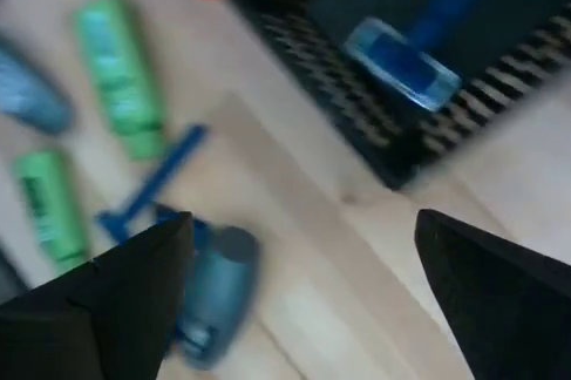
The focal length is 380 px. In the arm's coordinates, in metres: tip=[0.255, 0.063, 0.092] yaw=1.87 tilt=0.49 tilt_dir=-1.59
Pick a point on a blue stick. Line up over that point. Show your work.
Blue stick: pixel (408, 58)
Spot straight below the gripper: (386, 166)
Gap right in the picture ≈ 0.009 m
Gap up in the picture ≈ 0.054 m
Picture right, in the arm's axes = (cos(yaw), sin(yaw)) = (cos(1.87), sin(1.87)) = (-0.295, 0.956)
Picture up, in the arm's axes = (-sin(yaw), cos(yaw)) = (-0.956, -0.295)
Move = gap right × picture right + gap up × picture up = 0.009 × (-0.295, 0.956) + 0.054 × (-0.956, -0.295) = (-0.054, -0.007) m
Goal = tip + move = (0.255, 0.063) + (-0.054, -0.007) = (0.201, 0.056) m
Length of the move = √((-0.054)² + (-0.007)²) = 0.054 m
Lined up before the move (within 0.02 m)? 0.054 ≥ 0.02, so no
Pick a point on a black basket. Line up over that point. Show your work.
Black basket: pixel (374, 134)
Spot straight below the gripper: (386, 166)
Gap right in the picture ≈ 0.001 m
Gap up in the picture ≈ 0.022 m
Picture right, in the arm's axes = (cos(yaw), sin(yaw)) = (cos(1.87), sin(1.87)) = (-0.295, 0.956)
Picture up, in the arm's axes = (-sin(yaw), cos(yaw)) = (-0.956, -0.295)
Move = gap right × picture right + gap up × picture up = 0.001 × (-0.295, 0.956) + 0.022 × (-0.956, -0.295) = (-0.021, -0.006) m
Goal = tip + move = (0.255, 0.063) + (-0.021, -0.006) = (0.234, 0.057) m
Length of the move = √((-0.021)² + (-0.006)²) = 0.022 m
Lined up before the move (within 0.02 m)? 0.022 ≥ 0.02, so no
